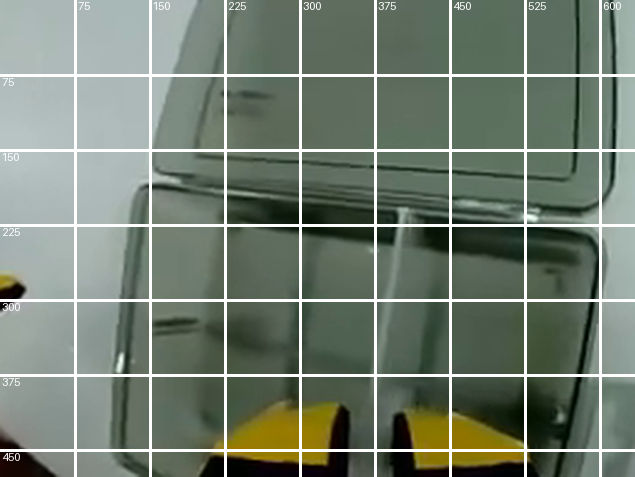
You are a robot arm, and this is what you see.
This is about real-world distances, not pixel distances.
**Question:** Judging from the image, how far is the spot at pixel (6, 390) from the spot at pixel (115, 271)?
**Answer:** approximately 17.1 cm

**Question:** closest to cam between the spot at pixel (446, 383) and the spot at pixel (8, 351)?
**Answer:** the spot at pixel (446, 383)

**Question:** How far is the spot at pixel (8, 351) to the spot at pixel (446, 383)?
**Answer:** approximately 31.0 cm

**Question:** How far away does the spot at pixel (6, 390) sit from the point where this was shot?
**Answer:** approximately 32.3 cm

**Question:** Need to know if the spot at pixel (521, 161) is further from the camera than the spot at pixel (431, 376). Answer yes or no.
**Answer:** no

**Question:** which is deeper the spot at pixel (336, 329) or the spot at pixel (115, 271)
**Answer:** the spot at pixel (115, 271)

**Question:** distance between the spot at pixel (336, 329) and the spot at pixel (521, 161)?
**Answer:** approximately 9.5 cm

